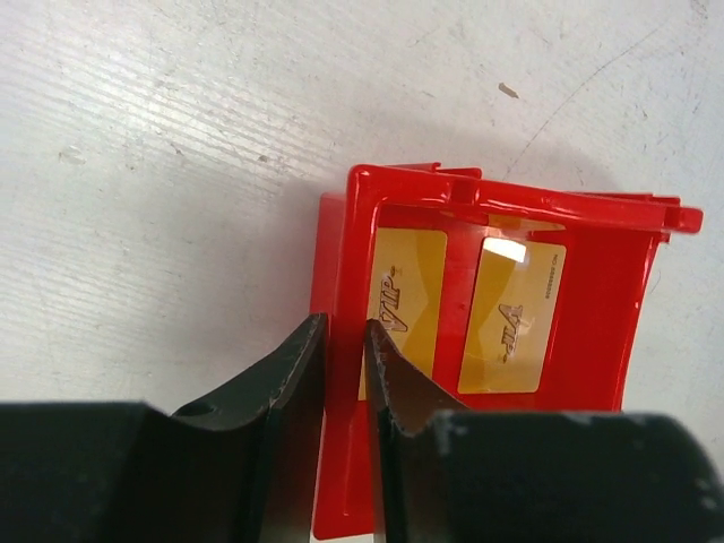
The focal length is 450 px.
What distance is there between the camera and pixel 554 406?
0.246 metres

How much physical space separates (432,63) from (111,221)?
15.4cm

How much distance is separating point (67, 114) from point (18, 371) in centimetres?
10.3

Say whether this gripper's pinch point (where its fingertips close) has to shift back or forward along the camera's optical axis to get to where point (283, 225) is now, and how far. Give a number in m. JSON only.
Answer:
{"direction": "forward", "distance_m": 0.047}

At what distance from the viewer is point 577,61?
0.737 feet

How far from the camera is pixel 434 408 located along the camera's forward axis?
77 millimetres

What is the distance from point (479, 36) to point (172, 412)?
0.730ft

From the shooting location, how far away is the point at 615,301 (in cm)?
21.9

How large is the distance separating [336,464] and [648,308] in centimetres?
23.4

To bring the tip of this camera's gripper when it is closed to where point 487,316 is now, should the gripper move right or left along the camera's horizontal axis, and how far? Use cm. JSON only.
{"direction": "right", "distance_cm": 7.0}

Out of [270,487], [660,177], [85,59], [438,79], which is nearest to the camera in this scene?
[270,487]

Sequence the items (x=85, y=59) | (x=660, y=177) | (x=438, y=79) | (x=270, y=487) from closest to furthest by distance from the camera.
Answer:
(x=270, y=487), (x=85, y=59), (x=438, y=79), (x=660, y=177)

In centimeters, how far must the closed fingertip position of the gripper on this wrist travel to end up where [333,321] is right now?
1.6

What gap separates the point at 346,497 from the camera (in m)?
0.149

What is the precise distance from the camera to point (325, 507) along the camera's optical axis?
0.489 feet

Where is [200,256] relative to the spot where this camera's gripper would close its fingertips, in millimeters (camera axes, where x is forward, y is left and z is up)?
(39, 63, 26)

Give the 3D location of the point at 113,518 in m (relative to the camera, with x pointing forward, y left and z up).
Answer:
(0.030, 0.017, -0.016)

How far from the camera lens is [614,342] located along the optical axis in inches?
8.63

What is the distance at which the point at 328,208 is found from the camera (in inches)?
7.16

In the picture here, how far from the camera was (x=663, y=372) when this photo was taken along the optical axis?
0.292 meters

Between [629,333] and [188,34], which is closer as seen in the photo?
[188,34]

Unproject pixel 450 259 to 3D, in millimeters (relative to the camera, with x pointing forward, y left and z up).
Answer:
(214, -44, 8)

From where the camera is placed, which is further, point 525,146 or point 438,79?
point 525,146

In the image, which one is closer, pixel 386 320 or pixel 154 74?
pixel 154 74

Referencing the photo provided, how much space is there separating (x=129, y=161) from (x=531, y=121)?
0.187 metres

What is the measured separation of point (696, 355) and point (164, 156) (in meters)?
0.345

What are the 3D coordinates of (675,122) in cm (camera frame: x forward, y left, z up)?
(25.2, -18.2, 8.8)
